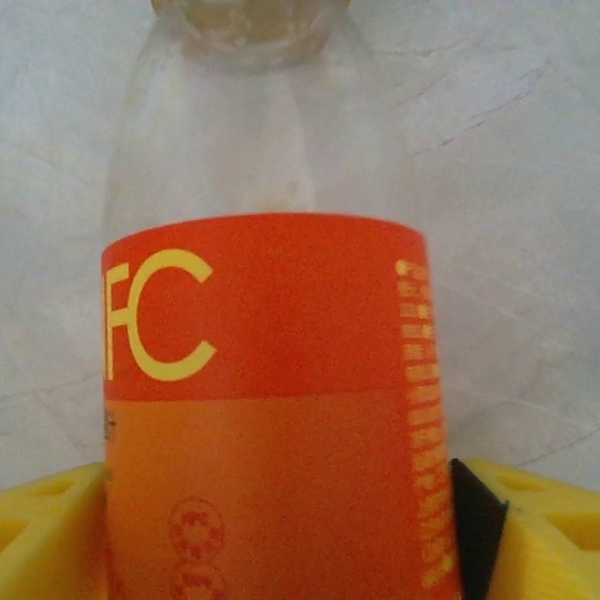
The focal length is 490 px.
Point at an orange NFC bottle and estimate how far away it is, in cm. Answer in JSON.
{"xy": [275, 436], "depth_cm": 6.0}
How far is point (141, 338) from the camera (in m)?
0.07
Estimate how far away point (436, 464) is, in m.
0.07
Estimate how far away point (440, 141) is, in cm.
11.9
